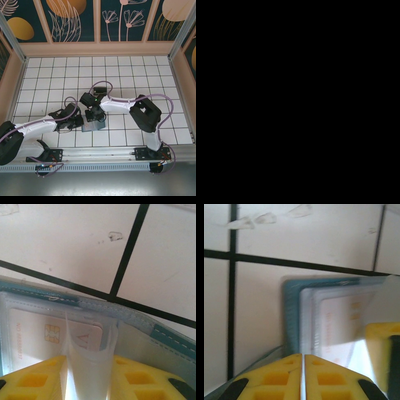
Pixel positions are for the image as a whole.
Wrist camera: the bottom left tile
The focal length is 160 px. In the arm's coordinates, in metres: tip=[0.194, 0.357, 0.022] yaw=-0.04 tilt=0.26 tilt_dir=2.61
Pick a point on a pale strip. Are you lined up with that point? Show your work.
Pale strip: pixel (90, 388)
Going straight down, the gripper lands at: (85, 363)
Error right in the picture ≈ 0.003 m
Error up in the picture ≈ -0.018 m
Picture right, in the arm's axes = (cos(yaw), sin(yaw)) = (cos(-0.04), sin(-0.04)) = (0.999, -0.040)
Picture up, in the arm's axes = (-sin(yaw), cos(yaw)) = (0.040, 0.999)
Move = error right · picture right + error up · picture up = 0.003 · (0.999, -0.040) + (-0.018) · (0.040, 0.999) = (0.002, -0.018) m
Goal = tip + move = (0.194, 0.357) + (0.002, -0.018) = (0.196, 0.339) m
Distance to move = √(0.002² + (-0.018)²) = 0.018 m
Lined up (within 0.02 m)? 0.018 < 0.02, so yes
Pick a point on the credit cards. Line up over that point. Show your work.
Credit cards: pixel (33, 330)
Going straight down, the gripper lands at: (85, 363)
Error right in the picture ≈ -0.033 m
Error up in the picture ≈ 0.016 m
Picture right, in the arm's axes = (cos(yaw), sin(yaw)) = (cos(-0.04), sin(-0.04)) = (0.999, -0.040)
Picture up, in the arm's axes = (-sin(yaw), cos(yaw)) = (0.040, 0.999)
Move = error right · picture right + error up · picture up = -0.033 · (0.999, -0.040) + 0.016 · (0.040, 0.999) = (-0.032, 0.017) m
Goal = tip + move = (0.194, 0.357) + (-0.032, 0.017) = (0.162, 0.374) m
Distance to move = √((-0.032)² + 0.017²) = 0.036 m
Lined up to begin with (within 0.02 m)? 0.036 ≥ 0.02, so no
